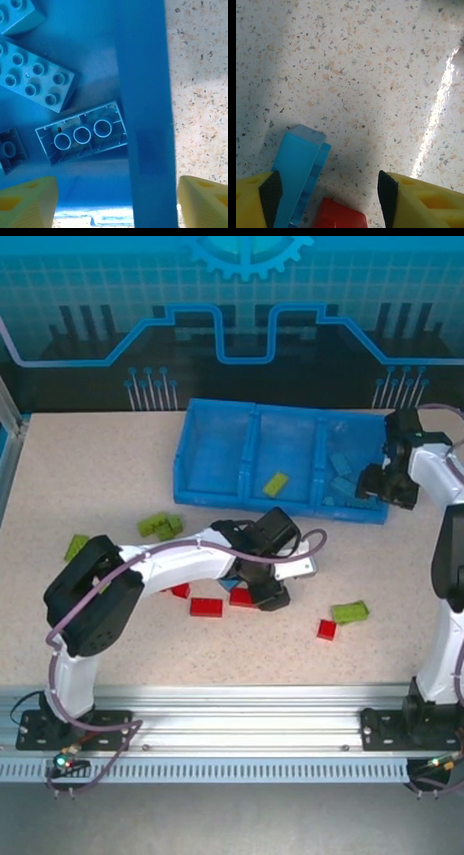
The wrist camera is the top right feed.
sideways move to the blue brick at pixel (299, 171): Left 1.5 centimeters
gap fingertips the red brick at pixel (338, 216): 3.6 centimeters
